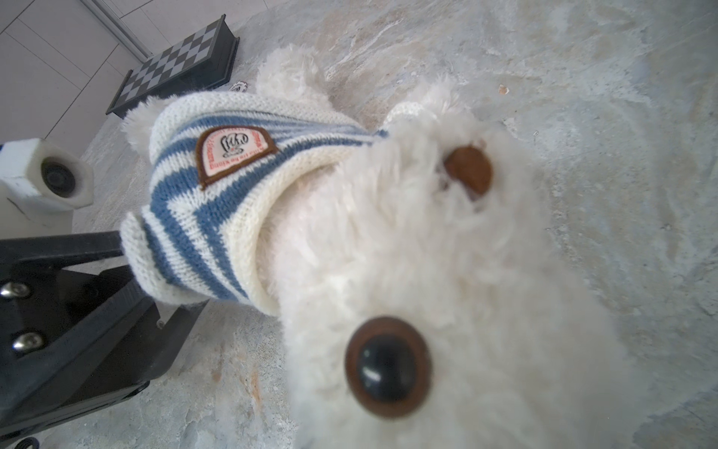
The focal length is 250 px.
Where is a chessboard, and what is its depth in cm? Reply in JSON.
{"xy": [193, 67], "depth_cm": 40.3}
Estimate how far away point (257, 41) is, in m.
0.442
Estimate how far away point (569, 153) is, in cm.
18.1
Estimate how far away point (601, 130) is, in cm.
18.0
